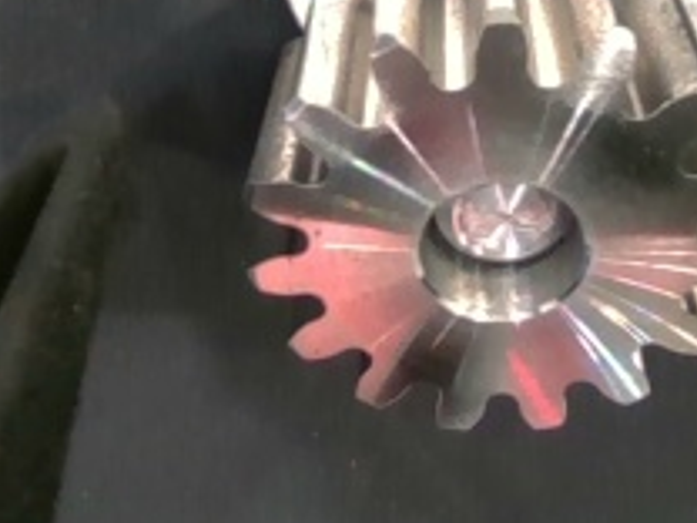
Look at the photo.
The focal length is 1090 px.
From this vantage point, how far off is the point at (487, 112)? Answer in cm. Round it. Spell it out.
ten centimetres
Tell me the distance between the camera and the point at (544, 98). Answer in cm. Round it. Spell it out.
nine centimetres
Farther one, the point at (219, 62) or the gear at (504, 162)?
the point at (219, 62)
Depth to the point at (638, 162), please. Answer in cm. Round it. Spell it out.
ten centimetres
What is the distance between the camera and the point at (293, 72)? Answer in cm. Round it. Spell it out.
twelve centimetres
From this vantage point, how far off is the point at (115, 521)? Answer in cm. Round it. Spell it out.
nineteen centimetres
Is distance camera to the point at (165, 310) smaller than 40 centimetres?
yes
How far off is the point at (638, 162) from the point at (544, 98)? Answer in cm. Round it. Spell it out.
one centimetre
